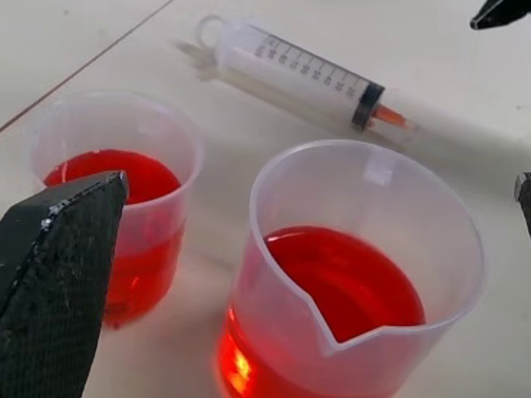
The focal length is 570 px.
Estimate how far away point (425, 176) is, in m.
0.24
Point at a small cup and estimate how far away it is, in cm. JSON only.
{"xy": [85, 125], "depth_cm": 26.7}
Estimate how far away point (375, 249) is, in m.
0.27
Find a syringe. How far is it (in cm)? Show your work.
Position in the image: (250, 53)
Edges: (197, 31), (411, 133)
Span in the image = sqrt((411 - 197)**2 + (133 - 31)**2) = 237 px
Real span ~ 19.5 cm
Depth = focal length * real span / span in the image = 570 * 19.5 / 237 = 46.9 cm
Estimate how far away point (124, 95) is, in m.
0.27
